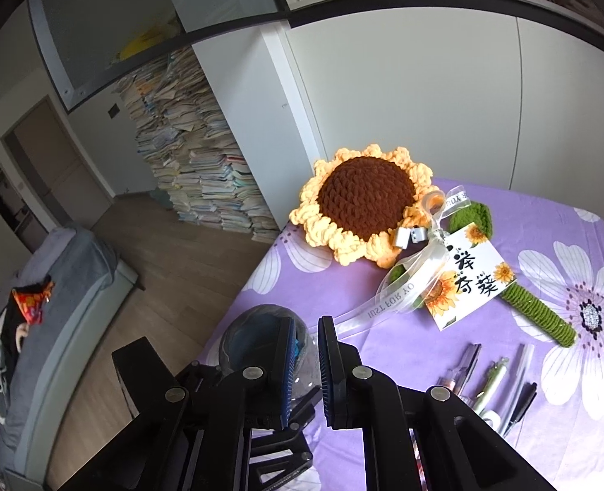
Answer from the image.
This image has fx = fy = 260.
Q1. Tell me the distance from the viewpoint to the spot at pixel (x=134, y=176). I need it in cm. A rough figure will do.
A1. approximately 223 cm

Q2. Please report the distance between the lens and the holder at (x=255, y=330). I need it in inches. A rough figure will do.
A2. approximately 8 in

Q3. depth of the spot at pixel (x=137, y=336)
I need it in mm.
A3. approximately 1030 mm

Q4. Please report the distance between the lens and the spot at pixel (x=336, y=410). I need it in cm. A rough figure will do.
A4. approximately 7 cm

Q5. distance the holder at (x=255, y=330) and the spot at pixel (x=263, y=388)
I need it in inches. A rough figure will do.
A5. approximately 5 in

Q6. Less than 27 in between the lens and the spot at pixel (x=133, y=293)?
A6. no

